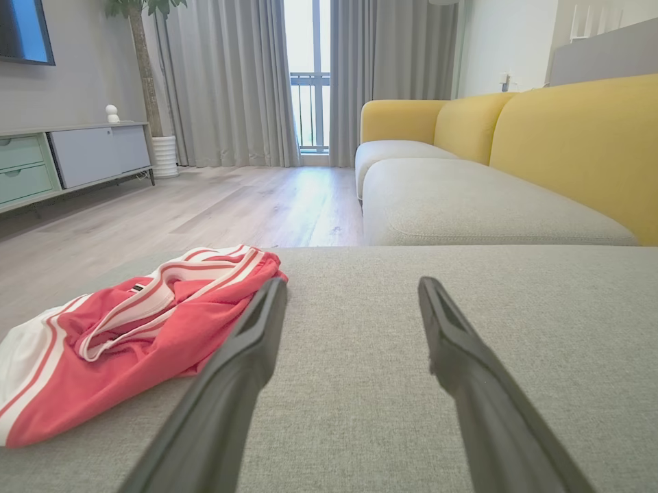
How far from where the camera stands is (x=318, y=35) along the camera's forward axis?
3.515 m

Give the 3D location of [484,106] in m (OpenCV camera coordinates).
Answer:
(0.817, -0.739, 1.730)

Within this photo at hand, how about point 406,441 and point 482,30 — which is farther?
point 482,30

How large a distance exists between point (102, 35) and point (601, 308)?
3627 millimetres

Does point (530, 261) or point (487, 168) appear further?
point (487, 168)

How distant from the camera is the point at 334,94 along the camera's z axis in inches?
140.86

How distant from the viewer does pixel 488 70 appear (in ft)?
8.003

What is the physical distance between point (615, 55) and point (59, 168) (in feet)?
8.969

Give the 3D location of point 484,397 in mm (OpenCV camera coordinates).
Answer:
(31, 30, 64)

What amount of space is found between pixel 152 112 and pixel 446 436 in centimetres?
359.7

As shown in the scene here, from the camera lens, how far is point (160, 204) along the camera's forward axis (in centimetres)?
230.8

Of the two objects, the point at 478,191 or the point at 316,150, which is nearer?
the point at 478,191

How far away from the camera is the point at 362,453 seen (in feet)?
0.633

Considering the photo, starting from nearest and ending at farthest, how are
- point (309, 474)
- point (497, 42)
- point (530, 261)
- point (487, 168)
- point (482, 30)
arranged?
1. point (309, 474)
2. point (530, 261)
3. point (487, 168)
4. point (497, 42)
5. point (482, 30)

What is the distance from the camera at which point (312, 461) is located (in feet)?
0.626

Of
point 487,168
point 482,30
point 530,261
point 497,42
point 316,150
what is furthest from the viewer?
point 316,150

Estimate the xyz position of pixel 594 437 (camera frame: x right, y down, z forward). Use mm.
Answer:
(166, 120, 188)

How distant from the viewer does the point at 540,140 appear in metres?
1.167

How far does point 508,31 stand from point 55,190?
9.578 ft

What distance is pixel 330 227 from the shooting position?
70.79 inches

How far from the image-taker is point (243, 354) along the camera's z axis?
0.076 metres

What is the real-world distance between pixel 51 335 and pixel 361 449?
9.58 inches

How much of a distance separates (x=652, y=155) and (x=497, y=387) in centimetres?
95.2
